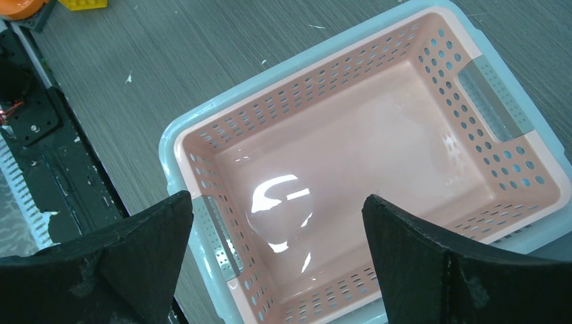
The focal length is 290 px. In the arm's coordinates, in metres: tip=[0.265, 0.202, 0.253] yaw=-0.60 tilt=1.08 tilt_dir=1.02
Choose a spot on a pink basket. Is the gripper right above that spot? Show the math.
Pink basket: at (368, 126)
Where the gripper would land: (293, 216)
Gap right in the picture ≈ 0.092 m
Gap up in the picture ≈ 0.107 m
Picture right, in the arm's axes = (cos(yaw), sin(yaw)) = (cos(-0.60), sin(-0.60)) = (0.825, -0.565)
Picture up, in the arm's axes = (-sin(yaw), cos(yaw)) = (0.565, 0.825)
Move = gap right × picture right + gap up × picture up = 0.092 × (0.825, -0.565) + 0.107 × (0.565, 0.825) = (0.136, 0.036) m
Goal = tip + move = (0.265, 0.202) + (0.136, 0.036) = (0.401, 0.238) m
Length of the move = √(0.136² + 0.036²) = 0.141 m
Lined up (within 0.02 m)? 0.141 ≥ 0.02, so no
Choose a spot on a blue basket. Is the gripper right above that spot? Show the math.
Blue basket: at (553, 226)
Where the gripper would land: (293, 216)
Gap right in the picture ≈ 0.229 m
Gap up in the picture ≈ -0.013 m
Picture right, in the arm's axes = (cos(yaw), sin(yaw)) = (cos(-0.60), sin(-0.60)) = (0.825, -0.565)
Picture up, in the arm's axes = (-sin(yaw), cos(yaw)) = (0.565, 0.825)
Move = gap right × picture right + gap up × picture up = 0.229 × (0.825, -0.565) + (-0.013) × (0.565, 0.825) = (0.182, -0.140) m
Goal = tip + move = (0.265, 0.202) + (0.182, -0.140) = (0.447, 0.062) m
Length of the move = √(0.182² + (-0.140)²) = 0.230 m
Lined up (within 0.02 m)? 0.230 ≥ 0.02, so no
